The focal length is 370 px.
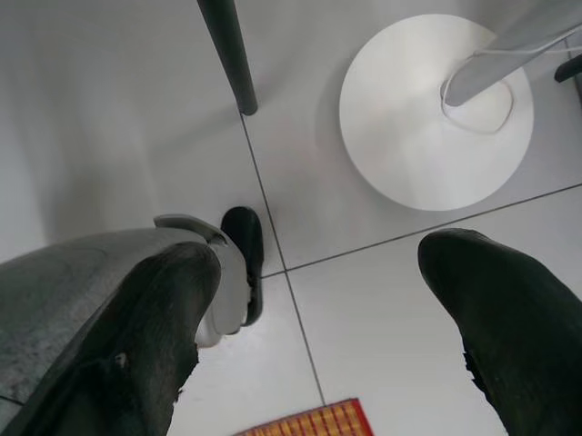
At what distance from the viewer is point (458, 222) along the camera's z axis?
0.595 meters

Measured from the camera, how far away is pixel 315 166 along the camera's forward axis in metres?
0.623

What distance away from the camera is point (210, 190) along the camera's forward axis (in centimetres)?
61.5

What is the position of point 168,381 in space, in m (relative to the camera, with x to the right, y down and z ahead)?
(-0.024, 0.034, 0.073)

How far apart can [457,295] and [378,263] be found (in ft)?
1.794

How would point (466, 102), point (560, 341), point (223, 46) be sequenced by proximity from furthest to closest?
point (466, 102)
point (223, 46)
point (560, 341)

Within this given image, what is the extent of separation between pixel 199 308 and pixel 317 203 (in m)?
0.533

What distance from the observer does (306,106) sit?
2.054 feet

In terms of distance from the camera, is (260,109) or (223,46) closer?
(223,46)

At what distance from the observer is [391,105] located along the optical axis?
0.597m

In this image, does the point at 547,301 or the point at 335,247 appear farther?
the point at 335,247

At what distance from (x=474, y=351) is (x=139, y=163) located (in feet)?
2.031

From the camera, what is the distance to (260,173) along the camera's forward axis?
2.042 ft

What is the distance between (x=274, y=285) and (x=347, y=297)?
0.126 meters

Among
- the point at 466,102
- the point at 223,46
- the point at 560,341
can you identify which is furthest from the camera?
the point at 466,102

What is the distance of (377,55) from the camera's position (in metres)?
0.602

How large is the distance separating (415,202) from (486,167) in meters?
0.129

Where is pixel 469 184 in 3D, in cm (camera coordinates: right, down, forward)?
(28.7, -4.5, 58.8)

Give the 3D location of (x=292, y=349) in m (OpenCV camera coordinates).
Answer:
(0.003, 0.231, 0.622)

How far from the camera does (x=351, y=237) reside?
0.618 meters

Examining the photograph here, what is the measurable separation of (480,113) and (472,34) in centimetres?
13.2

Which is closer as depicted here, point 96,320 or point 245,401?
point 96,320

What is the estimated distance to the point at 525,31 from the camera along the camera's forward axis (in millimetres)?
350
